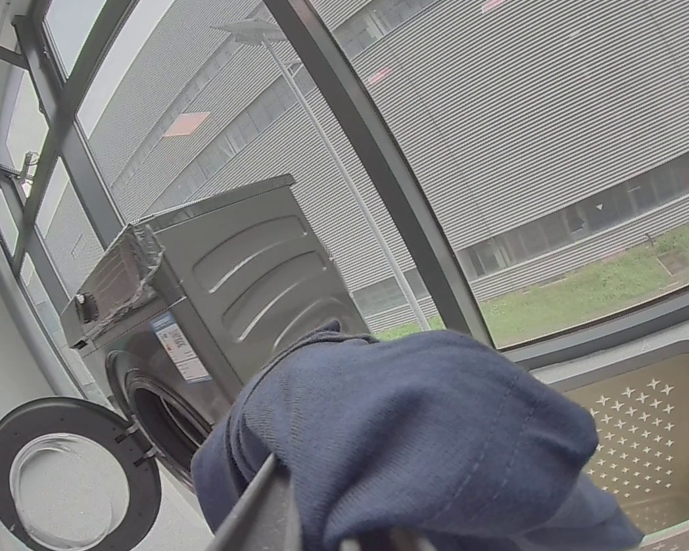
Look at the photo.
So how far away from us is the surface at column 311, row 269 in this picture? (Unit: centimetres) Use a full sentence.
The distance between the camera and the surface at column 311, row 269 comes out to 67.7 centimetres.
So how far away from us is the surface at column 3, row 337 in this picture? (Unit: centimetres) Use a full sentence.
The distance between the camera and the surface at column 3, row 337 comes out to 274.9 centimetres.
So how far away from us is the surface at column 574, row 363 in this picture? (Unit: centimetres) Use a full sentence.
The distance between the camera and the surface at column 574, row 363 comes out to 90.6 centimetres.
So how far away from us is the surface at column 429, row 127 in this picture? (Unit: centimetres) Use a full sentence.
The distance between the camera and the surface at column 429, row 127 comes out to 92.0 centimetres.
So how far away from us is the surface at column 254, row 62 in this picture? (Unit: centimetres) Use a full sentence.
The distance between the camera and the surface at column 254, row 62 comes out to 98.7 centimetres.
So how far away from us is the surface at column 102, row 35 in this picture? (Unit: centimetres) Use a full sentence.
The distance between the camera and the surface at column 102, row 35 comes out to 115.3 centimetres.
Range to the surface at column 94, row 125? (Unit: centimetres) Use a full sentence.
The distance between the camera and the surface at column 94, row 125 comes out to 146.4 centimetres.
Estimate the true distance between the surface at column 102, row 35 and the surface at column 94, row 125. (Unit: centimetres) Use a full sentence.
Measured point to point, the surface at column 102, row 35 and the surface at column 94, row 125 are 50.3 centimetres apart.
